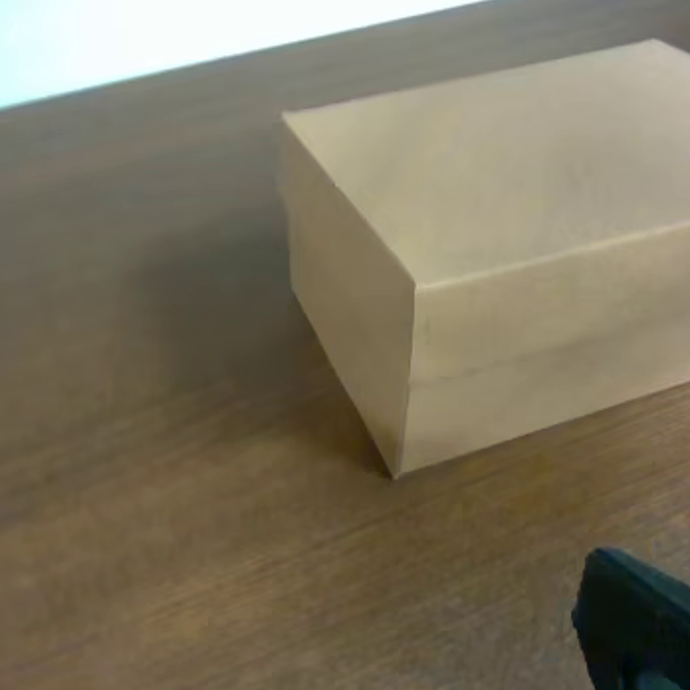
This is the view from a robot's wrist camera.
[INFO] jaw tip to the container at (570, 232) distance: 6.5 inches
